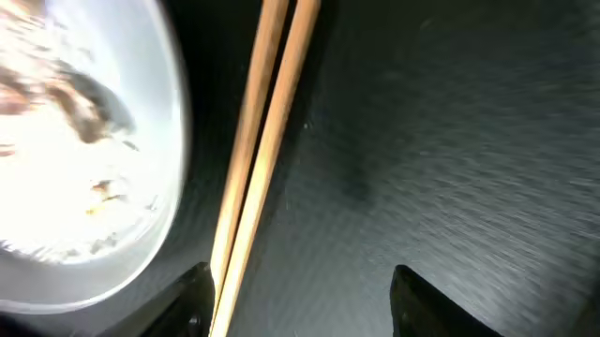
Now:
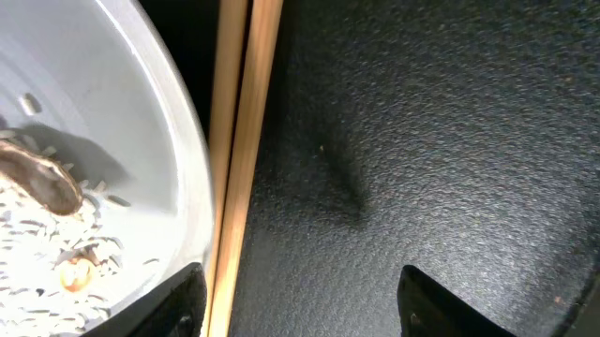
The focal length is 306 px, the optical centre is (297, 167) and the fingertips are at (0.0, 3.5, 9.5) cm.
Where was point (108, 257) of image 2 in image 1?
[118, 195]
